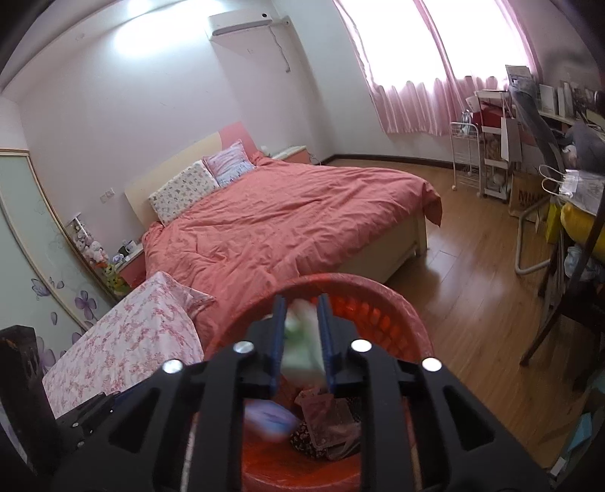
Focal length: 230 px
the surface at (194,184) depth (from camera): 204 centimetres
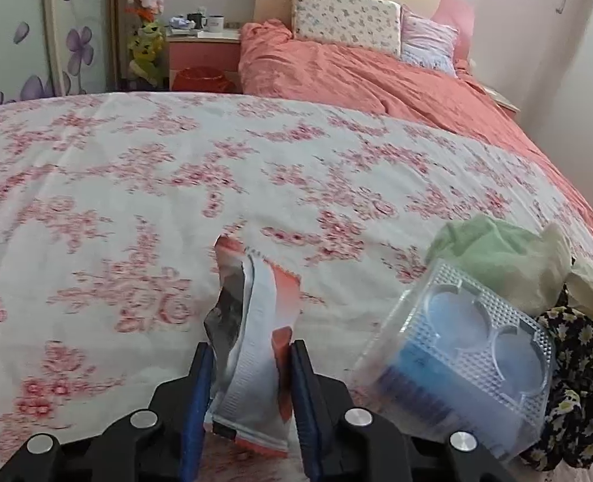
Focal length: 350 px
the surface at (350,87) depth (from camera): 123 centimetres
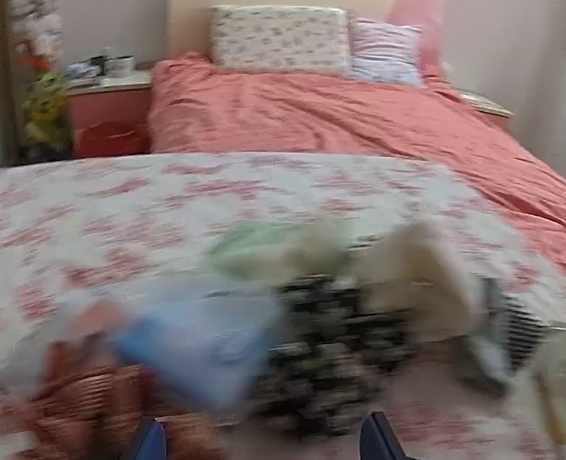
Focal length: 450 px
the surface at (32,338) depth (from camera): 19 centimetres
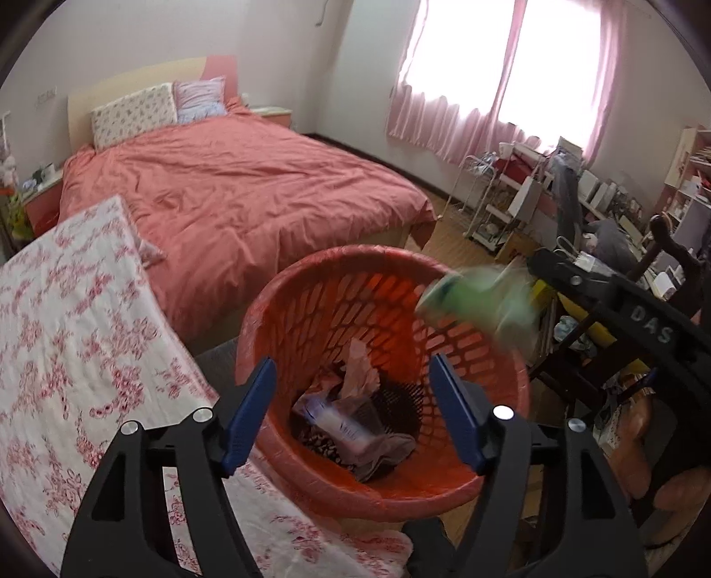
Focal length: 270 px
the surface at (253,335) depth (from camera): 21 centimetres
